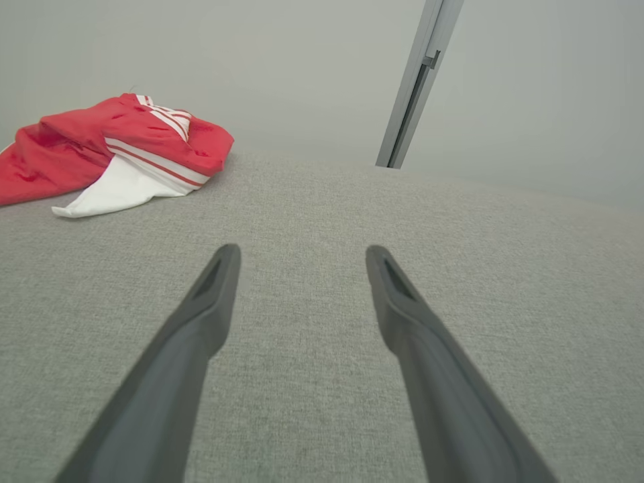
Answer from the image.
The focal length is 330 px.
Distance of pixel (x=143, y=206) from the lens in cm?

29.3

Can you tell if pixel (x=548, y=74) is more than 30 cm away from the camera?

Yes

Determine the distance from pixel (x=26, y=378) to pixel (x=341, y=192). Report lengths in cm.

30.0

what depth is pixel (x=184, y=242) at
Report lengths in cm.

26.2

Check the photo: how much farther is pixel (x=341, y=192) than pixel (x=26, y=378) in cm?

20.1

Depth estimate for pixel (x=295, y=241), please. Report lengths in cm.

28.3

